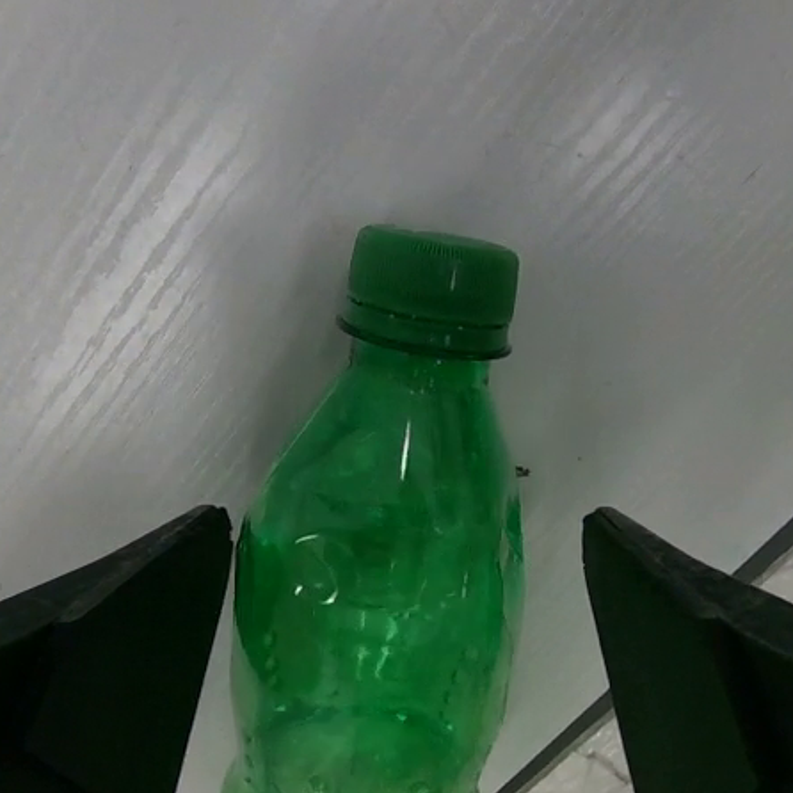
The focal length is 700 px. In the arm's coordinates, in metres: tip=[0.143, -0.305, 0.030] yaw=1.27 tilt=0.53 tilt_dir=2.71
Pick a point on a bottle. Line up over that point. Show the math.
Bottle: at (379, 568)
Where the gripper would land: (406, 512)
Error right in the image ≈ -0.006 m
Error up in the image ≈ 0.006 m (measured in the arm's xy plane; from this camera angle, the point appears below the landing spot)
Image right, in the arm's axes = (cos(yaw), sin(yaw)) = (cos(1.27), sin(1.27)) = (0.296, 0.955)
Image up, in the arm's axes = (-sin(yaw), cos(yaw)) = (-0.955, 0.296)
Move = error right × image right + error up × image up = -0.006 × (0.296, 0.955) + 0.006 × (-0.955, 0.296) = (-0.008, -0.004) m
Goal = tip + move = (0.143, -0.305) + (-0.008, -0.004) = (0.135, -0.309) m
Distance to move = √((-0.008)² + (-0.004)²) = 0.009 m
Lined up before moving (within 0.02 m)? 0.009 < 0.02, so yes
